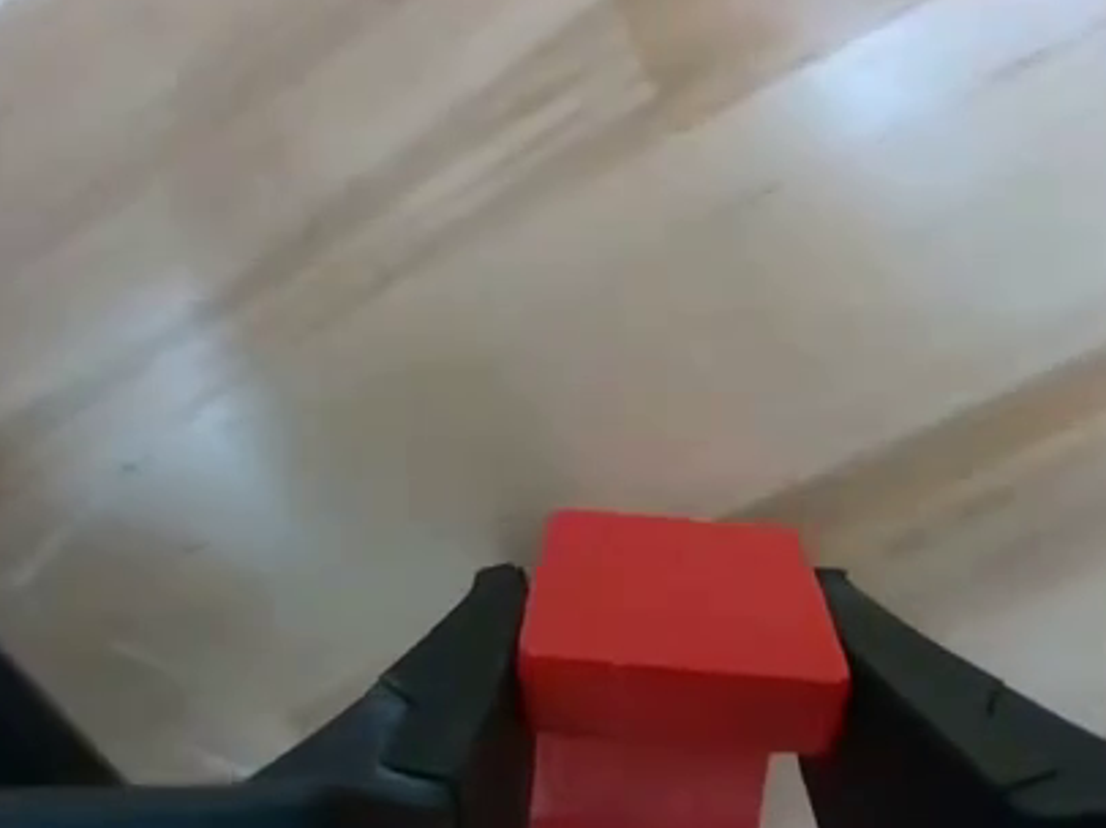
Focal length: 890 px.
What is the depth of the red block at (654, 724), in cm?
8.1
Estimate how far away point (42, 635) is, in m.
0.124
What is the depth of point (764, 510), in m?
0.112
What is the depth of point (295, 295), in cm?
10.2
